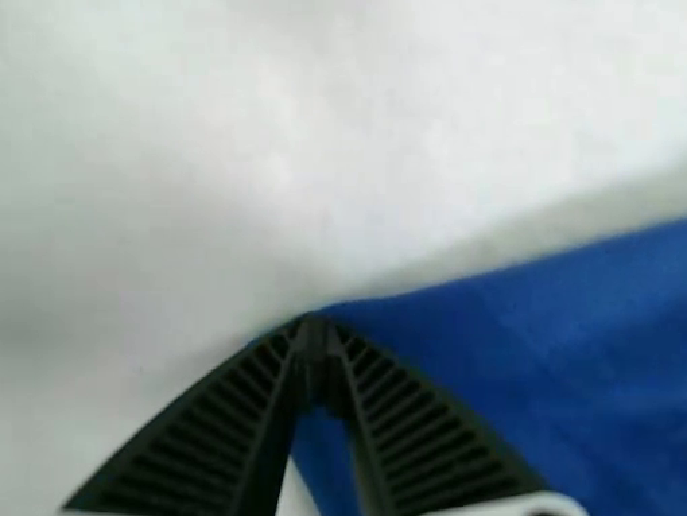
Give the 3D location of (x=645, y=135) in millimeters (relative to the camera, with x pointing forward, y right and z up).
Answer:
(115, 58, 23)

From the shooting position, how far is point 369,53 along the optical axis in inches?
4.24

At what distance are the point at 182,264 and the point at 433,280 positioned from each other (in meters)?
0.052

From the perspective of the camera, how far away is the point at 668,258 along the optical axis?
125 millimetres

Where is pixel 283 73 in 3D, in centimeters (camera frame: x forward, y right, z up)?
(10.9, -1.1, 3.3)

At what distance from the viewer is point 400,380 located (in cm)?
10.7

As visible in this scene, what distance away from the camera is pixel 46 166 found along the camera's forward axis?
0.382 ft

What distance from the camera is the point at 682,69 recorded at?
0.110m

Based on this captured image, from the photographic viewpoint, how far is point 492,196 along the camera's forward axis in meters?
0.120

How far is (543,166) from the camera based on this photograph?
0.115 metres

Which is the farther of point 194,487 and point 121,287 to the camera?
point 121,287

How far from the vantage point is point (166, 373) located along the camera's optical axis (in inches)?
5.32

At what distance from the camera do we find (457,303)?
13.0 centimetres

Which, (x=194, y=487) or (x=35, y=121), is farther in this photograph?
(x=35, y=121)

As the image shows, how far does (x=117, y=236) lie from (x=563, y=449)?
11.2 centimetres

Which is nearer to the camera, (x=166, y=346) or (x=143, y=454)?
(x=143, y=454)

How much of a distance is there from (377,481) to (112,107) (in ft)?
0.263

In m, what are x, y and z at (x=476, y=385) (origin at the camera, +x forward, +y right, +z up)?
(0.138, 0.030, -0.029)

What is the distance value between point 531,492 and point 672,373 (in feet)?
0.233

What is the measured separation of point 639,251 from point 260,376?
0.080 meters

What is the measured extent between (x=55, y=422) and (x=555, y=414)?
114mm
